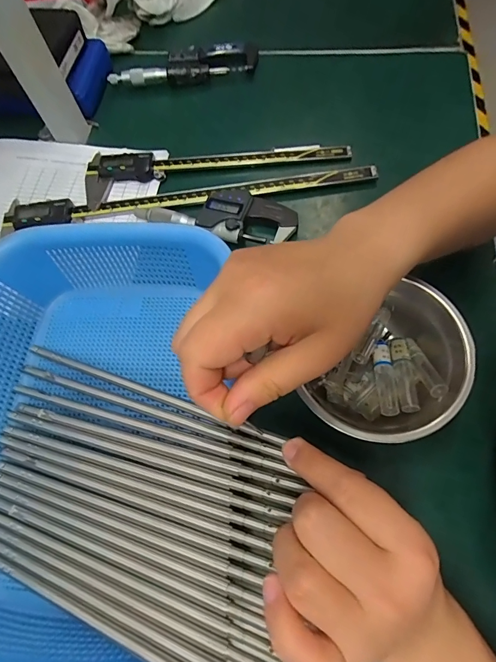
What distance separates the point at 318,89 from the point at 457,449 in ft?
1.612

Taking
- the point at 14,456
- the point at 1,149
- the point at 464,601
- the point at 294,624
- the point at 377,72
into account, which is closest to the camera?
the point at 294,624

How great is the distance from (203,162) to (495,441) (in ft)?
1.227

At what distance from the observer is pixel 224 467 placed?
222 millimetres

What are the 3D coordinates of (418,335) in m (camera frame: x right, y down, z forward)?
(0.140, 0.004, 0.315)

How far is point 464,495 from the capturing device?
0.280m

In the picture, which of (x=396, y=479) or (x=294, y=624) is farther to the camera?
(x=396, y=479)

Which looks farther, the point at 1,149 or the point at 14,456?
the point at 1,149

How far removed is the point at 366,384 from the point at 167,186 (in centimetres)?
28.8

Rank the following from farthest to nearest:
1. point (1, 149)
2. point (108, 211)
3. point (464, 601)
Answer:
1. point (1, 149)
2. point (108, 211)
3. point (464, 601)

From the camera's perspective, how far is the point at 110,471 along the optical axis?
25.5 cm

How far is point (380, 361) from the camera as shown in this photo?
29.1 centimetres

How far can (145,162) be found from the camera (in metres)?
0.404

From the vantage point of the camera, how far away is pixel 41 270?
326 mm

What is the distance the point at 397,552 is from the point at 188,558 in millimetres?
113

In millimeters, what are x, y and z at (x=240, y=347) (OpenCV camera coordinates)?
(-3, 7, 163)

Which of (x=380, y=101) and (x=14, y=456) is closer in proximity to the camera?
(x=14, y=456)

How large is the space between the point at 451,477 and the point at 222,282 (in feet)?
0.781

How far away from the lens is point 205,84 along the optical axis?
0.457m

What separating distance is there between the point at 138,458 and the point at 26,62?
37.7 centimetres

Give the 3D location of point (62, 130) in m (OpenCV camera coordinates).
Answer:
(-0.201, -0.217, 0.414)

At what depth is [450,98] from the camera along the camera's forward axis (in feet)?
1.699

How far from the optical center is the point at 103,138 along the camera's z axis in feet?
1.428
